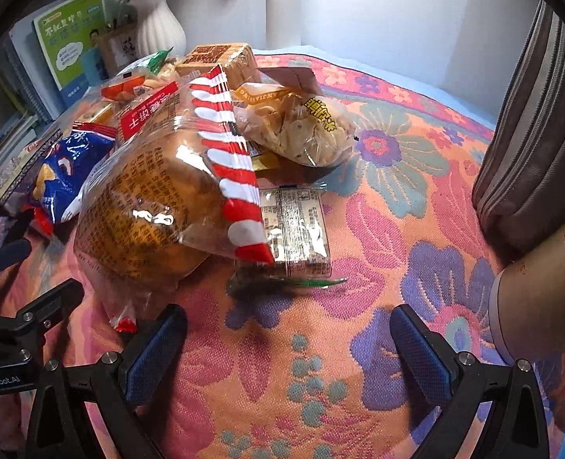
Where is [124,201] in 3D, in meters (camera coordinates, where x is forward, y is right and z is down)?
(0.075, -0.058, -0.011)

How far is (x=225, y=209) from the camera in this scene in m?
0.08

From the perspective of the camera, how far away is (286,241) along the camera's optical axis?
113mm

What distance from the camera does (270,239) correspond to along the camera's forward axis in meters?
0.11

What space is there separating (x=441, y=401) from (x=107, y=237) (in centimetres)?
13.5

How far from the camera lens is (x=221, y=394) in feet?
0.29

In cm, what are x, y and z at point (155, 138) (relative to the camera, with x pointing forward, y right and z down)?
(7.9, -4.8, -3.5)

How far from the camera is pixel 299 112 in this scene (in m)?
0.12

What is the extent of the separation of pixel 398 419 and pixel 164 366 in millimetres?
108

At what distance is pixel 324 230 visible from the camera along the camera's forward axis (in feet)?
0.38

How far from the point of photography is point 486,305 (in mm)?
101

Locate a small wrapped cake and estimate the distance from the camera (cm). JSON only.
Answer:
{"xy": [295, 230], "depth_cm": 11.7}

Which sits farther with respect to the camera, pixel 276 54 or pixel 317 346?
pixel 276 54

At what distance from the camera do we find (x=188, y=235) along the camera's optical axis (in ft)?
0.26

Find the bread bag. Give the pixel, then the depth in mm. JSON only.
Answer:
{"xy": [150, 210], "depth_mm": 77}

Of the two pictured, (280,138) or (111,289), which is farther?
(280,138)

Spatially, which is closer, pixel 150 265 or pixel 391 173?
pixel 150 265

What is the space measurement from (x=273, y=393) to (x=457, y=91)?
471 millimetres

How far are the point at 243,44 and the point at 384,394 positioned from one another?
0.877ft
